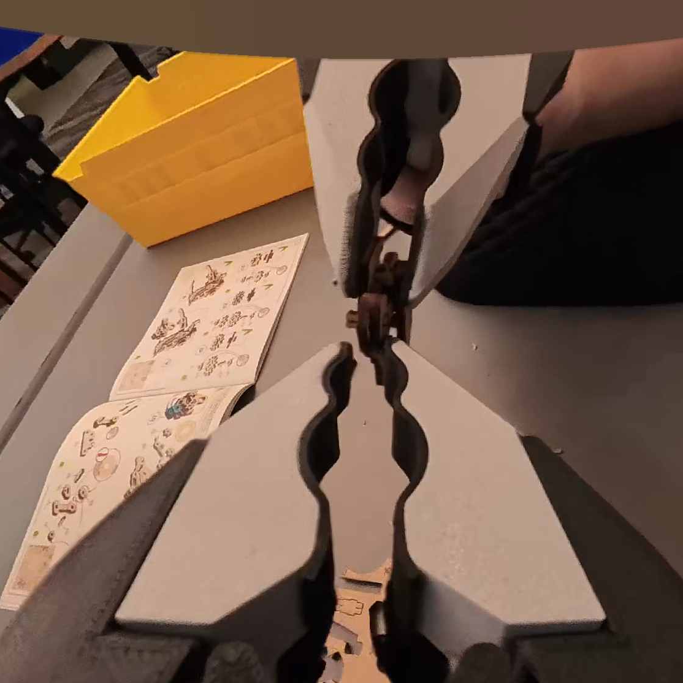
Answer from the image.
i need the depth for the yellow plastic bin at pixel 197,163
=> 467 mm
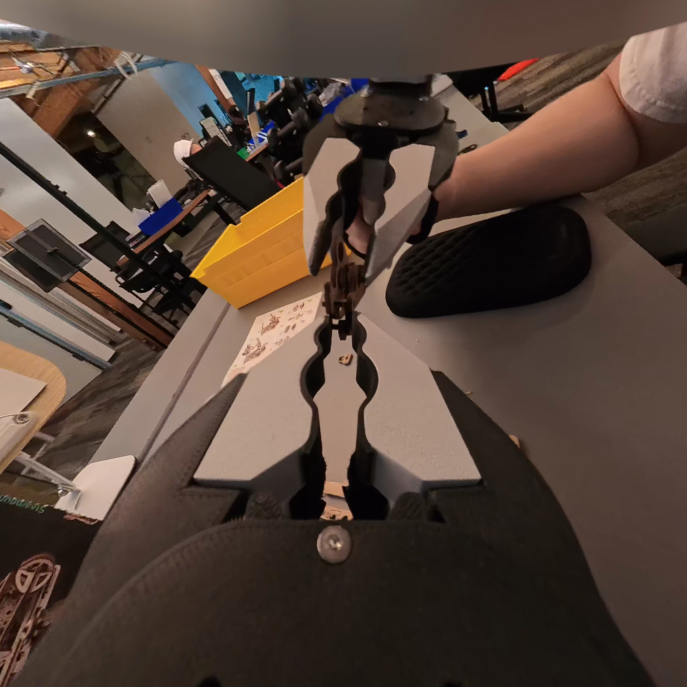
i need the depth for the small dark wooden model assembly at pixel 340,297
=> 142 mm
